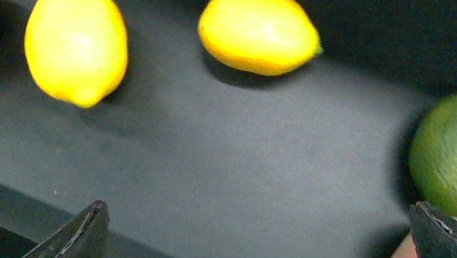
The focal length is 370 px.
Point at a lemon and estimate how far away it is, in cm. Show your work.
Location: (75, 34)
Edge pixels: (24, 43), (126, 43)
Size in pixels = 126 - 24 = 102 px
Real size: about 6.7 cm
Depth = focal length * real size / size in pixels = 370 * 6.7 / 102 = 24.3 cm
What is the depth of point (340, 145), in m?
0.271
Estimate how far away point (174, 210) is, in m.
0.269
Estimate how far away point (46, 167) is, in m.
0.280
